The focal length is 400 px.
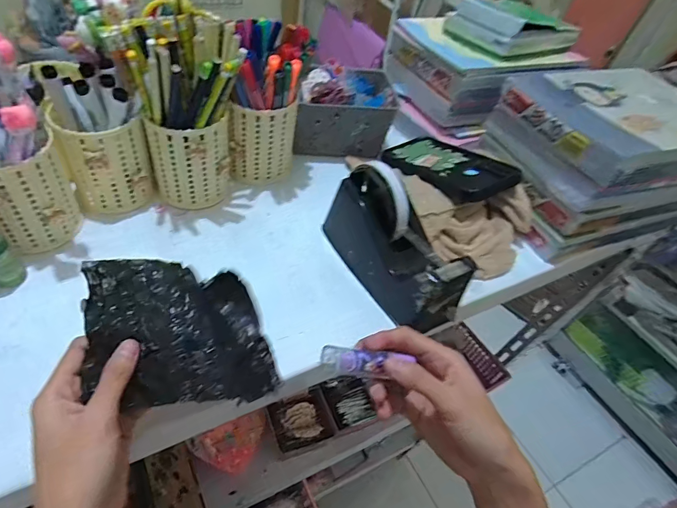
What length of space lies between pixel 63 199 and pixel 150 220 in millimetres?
85

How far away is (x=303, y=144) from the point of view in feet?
1.705

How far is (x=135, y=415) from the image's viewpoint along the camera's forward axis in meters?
0.255

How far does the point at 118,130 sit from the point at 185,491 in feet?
1.663

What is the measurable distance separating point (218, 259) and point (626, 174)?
15.39 inches

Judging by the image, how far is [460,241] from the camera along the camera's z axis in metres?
0.449

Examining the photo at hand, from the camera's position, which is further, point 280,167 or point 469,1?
point 469,1

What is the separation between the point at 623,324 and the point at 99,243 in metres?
1.653

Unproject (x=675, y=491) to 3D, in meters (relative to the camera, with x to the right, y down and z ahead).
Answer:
(1.092, 0.780, 1.449)

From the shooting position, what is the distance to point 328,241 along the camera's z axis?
1.448 feet

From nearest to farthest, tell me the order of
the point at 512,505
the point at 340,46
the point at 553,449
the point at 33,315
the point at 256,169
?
the point at 512,505
the point at 33,315
the point at 256,169
the point at 553,449
the point at 340,46

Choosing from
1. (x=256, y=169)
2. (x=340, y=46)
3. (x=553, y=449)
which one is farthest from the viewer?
(x=340, y=46)

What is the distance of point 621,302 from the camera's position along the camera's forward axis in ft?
4.804

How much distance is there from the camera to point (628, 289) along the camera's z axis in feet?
4.714

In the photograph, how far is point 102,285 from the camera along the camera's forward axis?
0.244m

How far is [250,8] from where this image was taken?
209.0cm

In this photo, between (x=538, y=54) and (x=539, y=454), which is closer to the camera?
(x=538, y=54)

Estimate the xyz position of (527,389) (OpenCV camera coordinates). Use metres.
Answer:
(0.782, 0.570, 1.780)

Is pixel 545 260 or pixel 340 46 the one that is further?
pixel 340 46

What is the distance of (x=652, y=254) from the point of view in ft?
4.488

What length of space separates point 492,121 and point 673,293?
1.238m

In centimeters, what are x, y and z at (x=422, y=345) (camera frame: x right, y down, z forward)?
(5.9, 6.6, 29.7)

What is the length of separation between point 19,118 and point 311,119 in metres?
0.313
